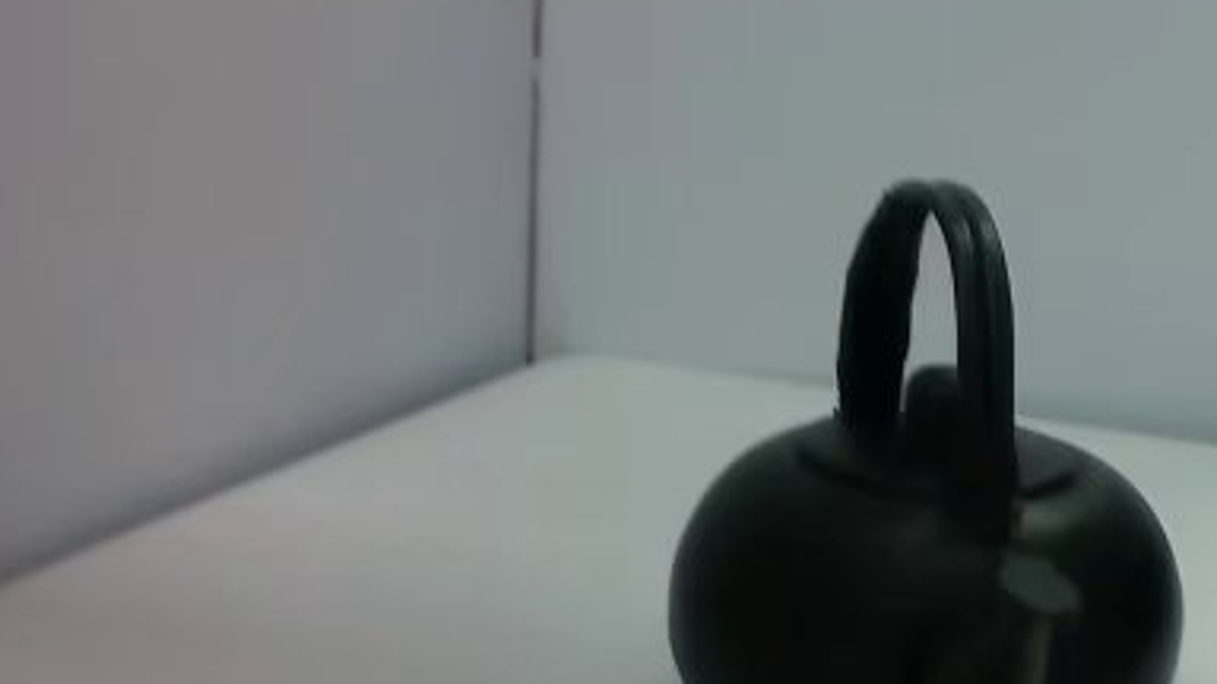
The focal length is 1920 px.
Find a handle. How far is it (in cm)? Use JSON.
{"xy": [984, 479], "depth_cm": 44.5}
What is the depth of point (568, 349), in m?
0.94
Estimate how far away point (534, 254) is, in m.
0.93
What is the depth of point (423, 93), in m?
0.81
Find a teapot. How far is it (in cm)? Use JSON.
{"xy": [927, 600], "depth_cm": 44.3}
